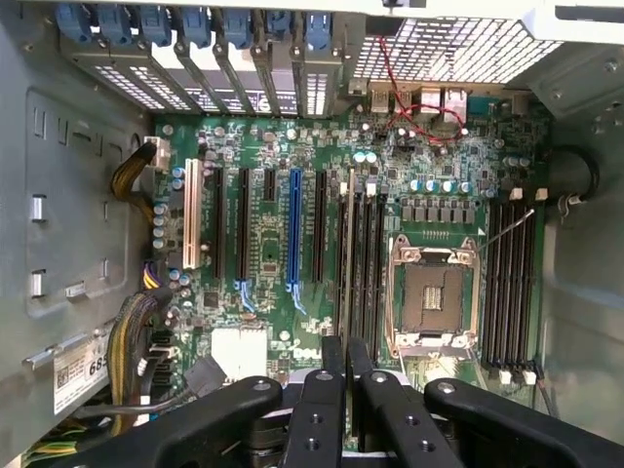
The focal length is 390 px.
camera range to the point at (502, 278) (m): 0.31
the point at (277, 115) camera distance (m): 0.30
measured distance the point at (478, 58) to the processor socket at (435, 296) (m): 0.18
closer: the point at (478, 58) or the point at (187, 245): point at (478, 58)
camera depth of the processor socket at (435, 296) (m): 0.32
